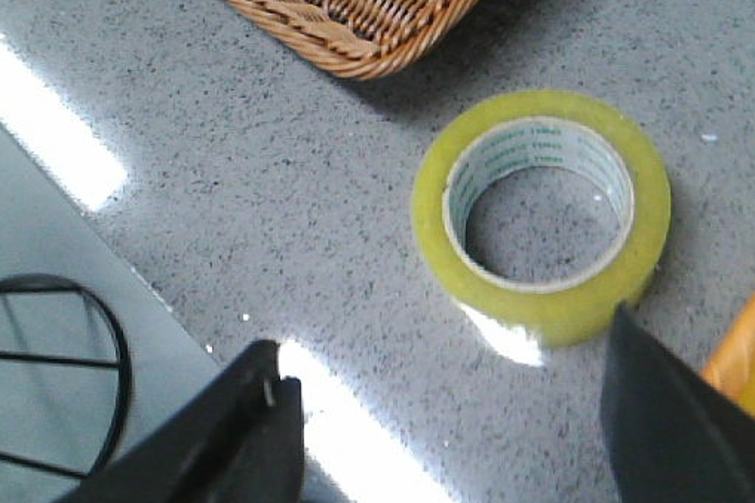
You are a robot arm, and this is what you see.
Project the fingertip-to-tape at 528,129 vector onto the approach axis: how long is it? ~0.226 metres
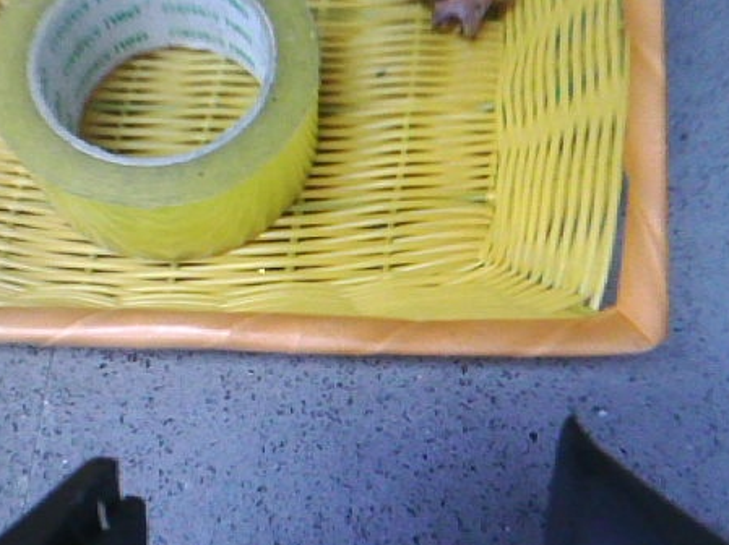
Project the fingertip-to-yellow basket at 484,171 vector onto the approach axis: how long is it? ~0.209 metres
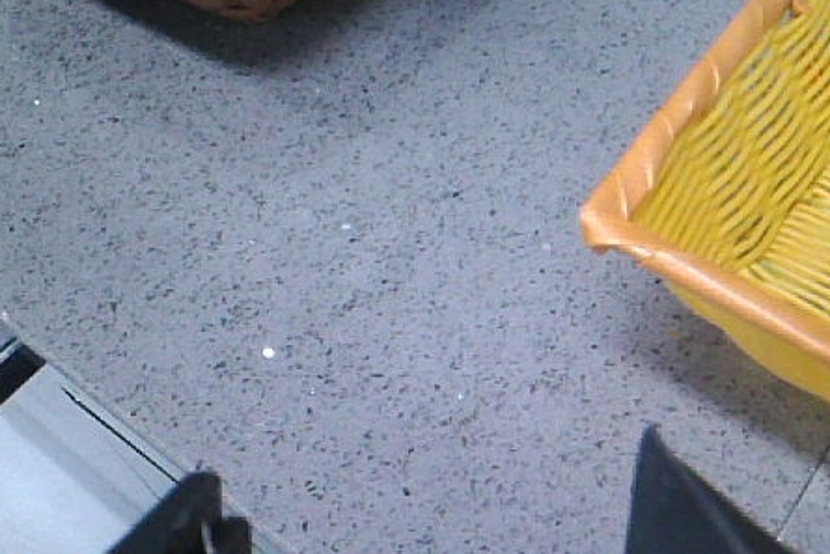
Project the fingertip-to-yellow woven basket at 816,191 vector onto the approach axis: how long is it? ~0.236 metres
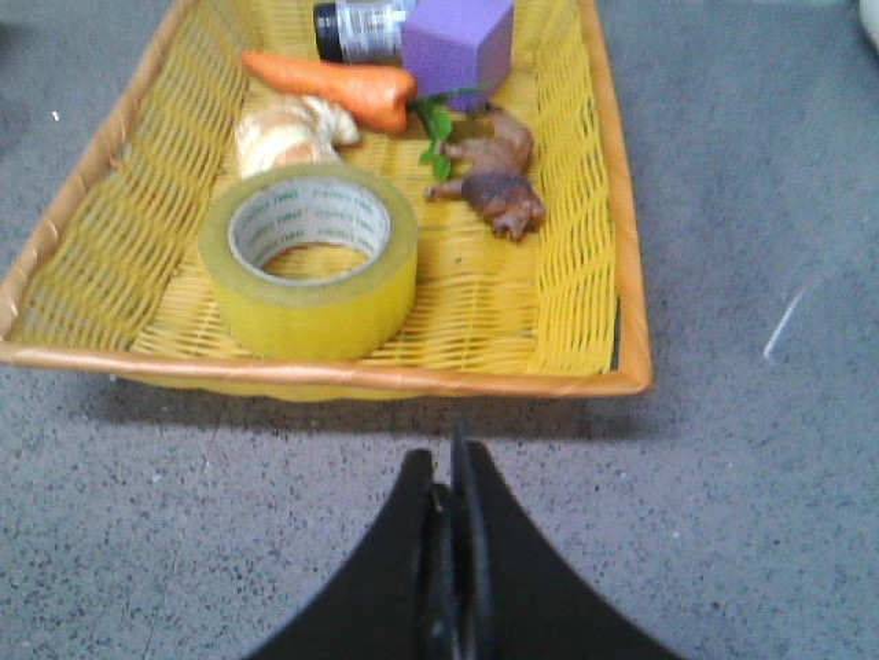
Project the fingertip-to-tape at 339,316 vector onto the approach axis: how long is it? ~0.205 metres
